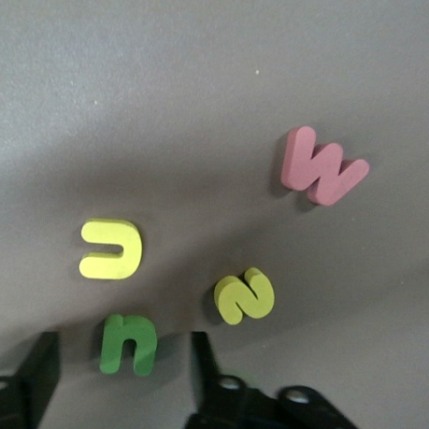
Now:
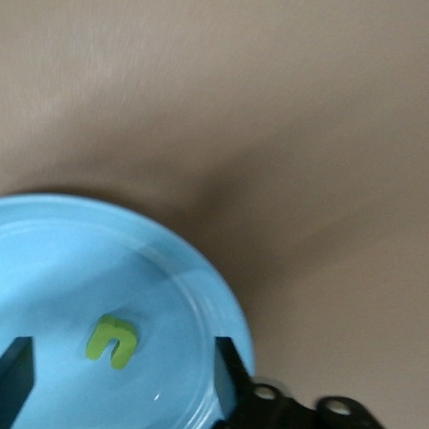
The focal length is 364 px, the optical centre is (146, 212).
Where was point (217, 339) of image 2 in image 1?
on the gripper
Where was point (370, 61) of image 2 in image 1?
out of view
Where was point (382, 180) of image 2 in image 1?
out of view
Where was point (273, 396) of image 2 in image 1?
on the gripper
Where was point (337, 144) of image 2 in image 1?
out of view
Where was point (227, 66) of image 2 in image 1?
out of view
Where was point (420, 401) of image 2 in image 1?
out of view
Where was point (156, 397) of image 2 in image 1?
out of view
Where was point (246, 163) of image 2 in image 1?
out of view
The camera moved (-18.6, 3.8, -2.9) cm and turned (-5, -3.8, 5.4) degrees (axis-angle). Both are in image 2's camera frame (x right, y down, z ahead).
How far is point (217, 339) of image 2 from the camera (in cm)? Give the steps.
In image 1: it moves with the camera, so can't triangulate
Estimated depth ≈ 14.8 cm
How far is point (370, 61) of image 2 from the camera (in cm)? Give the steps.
In image 1: out of view, so can't triangulate
Estimated depth ≈ 16.9 cm
